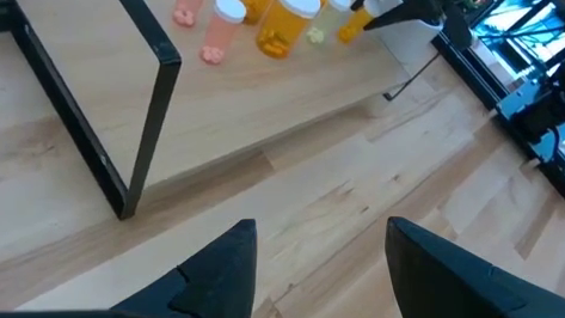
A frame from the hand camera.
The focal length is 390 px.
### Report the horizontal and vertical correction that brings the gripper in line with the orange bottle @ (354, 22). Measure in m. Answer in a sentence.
Slide 0.071 m to the right and 0.063 m up.

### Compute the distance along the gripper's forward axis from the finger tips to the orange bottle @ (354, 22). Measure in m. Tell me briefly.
0.402 m in the pointing direction.

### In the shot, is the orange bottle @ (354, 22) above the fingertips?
Yes.

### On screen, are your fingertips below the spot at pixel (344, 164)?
Yes.

